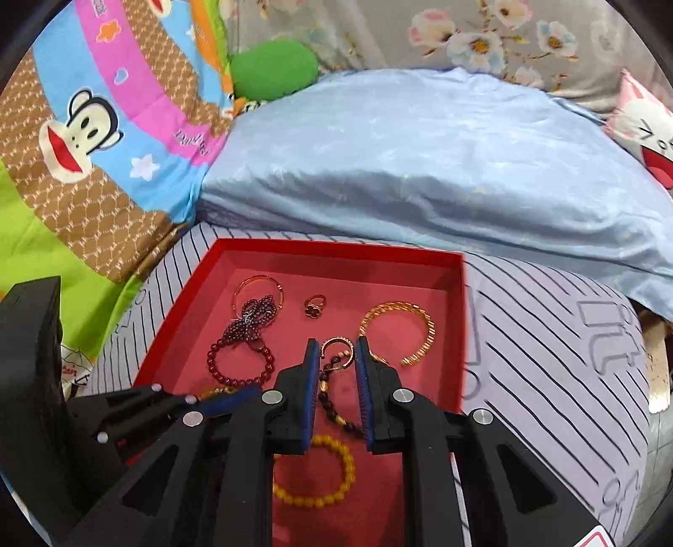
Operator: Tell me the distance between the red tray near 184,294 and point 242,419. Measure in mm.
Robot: 194 mm.
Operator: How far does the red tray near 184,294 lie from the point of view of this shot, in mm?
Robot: 218 mm.
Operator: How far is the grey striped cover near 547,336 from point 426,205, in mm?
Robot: 211 mm.
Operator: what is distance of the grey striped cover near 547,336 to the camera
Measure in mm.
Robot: 169 mm.
